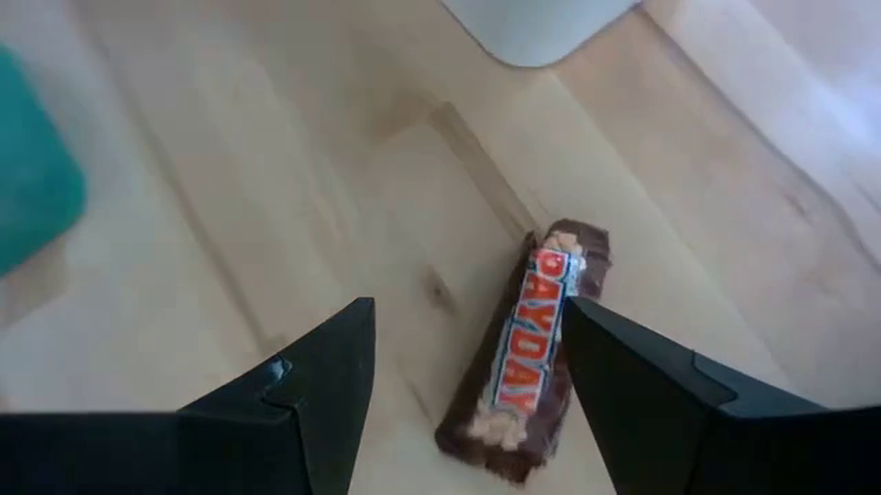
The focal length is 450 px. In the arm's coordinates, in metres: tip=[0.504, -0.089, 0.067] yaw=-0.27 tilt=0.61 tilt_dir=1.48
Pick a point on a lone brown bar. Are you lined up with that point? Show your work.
Lone brown bar: at (530, 349)
Where the gripper would land, going straight down: (486, 331)
Gap right in the picture ≈ 0.014 m
Gap up in the picture ≈ -0.006 m
Picture right, in the arm's axes = (cos(yaw), sin(yaw)) = (cos(-0.27), sin(-0.27)) = (0.964, -0.267)
Picture up, in the arm's axes = (-sin(yaw), cos(yaw)) = (0.267, 0.964)
Move = gap right * picture right + gap up * picture up = 0.014 * (0.964, -0.267) + (-0.006) * (0.267, 0.964) = (0.012, -0.010) m
Target = tip + move = (0.504, -0.089) + (0.012, -0.010) = (0.516, -0.099) m
Length of the move = sqrt(0.012^2 + (-0.010)^2) = 0.016 m
Lined up (within 0.02 m)? 0.016 < 0.02, so yes
